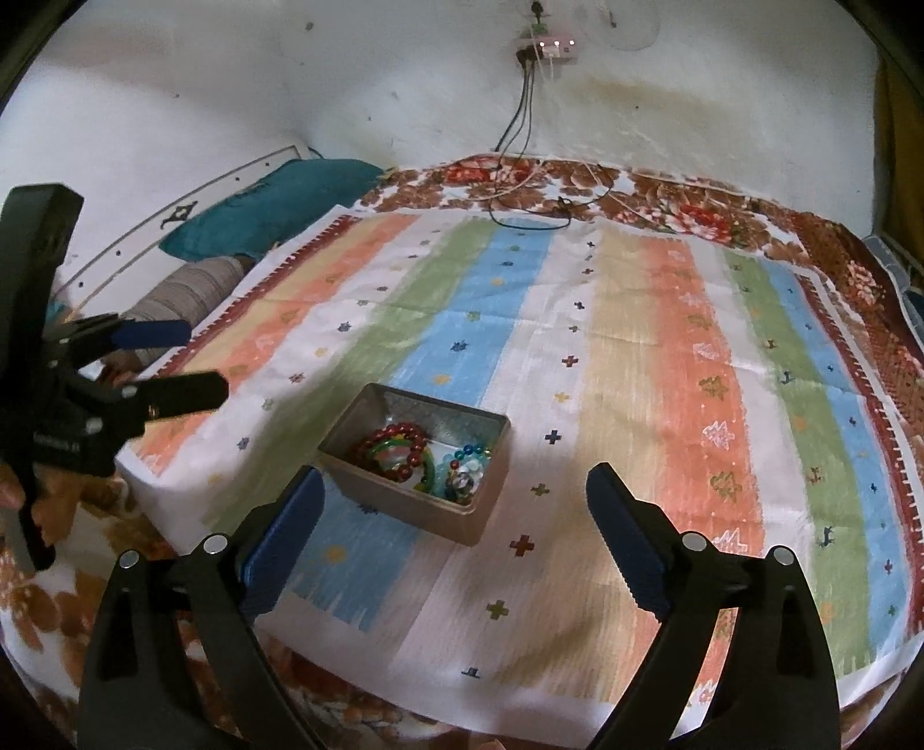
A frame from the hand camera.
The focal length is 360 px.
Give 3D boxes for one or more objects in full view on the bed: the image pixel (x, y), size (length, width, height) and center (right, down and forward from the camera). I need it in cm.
brown plastic container: [376, 405]; [15.4, 10.8, 6.1]; [-3.9, 7.4, 30.0] cm

